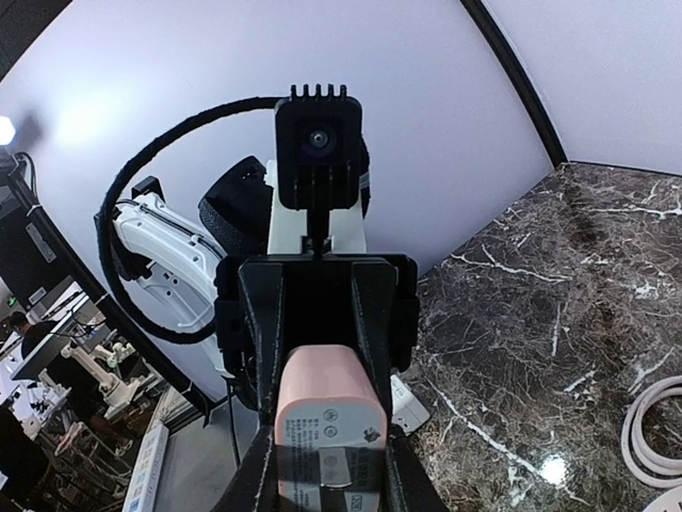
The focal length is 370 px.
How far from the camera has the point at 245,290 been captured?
14.3cm

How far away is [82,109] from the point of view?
22.85 inches

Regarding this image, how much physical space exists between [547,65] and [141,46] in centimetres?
80.4

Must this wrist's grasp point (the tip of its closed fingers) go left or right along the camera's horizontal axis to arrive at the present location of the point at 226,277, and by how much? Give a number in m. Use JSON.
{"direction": "left", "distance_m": 0.052}

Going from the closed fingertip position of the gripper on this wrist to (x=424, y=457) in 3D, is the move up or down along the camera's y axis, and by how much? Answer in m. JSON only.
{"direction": "down", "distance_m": 0.175}

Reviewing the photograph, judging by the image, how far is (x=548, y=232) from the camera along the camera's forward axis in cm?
54.7

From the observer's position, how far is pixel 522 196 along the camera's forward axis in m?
0.757

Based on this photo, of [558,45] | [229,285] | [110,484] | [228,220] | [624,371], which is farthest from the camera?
[110,484]

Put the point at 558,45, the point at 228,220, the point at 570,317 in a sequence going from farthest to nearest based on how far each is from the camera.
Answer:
the point at 558,45
the point at 570,317
the point at 228,220

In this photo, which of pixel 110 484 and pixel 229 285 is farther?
pixel 110 484

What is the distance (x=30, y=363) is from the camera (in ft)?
2.619

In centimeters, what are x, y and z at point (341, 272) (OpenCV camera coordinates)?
(0.5, 0.7, 16.6)

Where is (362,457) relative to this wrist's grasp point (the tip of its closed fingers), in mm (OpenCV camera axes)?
(7, -3, -13)

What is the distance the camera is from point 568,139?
0.666m

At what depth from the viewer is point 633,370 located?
26.8cm

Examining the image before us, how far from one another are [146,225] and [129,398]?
112.1 centimetres

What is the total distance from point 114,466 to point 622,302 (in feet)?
11.493

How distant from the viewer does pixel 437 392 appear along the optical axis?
44.0cm

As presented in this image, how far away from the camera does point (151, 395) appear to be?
3.732ft

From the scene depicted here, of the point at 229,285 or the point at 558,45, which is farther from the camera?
the point at 558,45

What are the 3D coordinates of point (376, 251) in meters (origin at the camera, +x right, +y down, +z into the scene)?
(0.093, -0.012, 0.745)

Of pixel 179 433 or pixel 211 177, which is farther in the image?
pixel 179 433

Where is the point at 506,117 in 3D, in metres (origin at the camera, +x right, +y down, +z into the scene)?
(0.387, -0.307, 0.705)

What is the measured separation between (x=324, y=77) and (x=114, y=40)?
43.7 cm

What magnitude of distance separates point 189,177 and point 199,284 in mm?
377

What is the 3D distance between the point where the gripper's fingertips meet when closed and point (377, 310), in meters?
0.054

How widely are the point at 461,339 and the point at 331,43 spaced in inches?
22.54
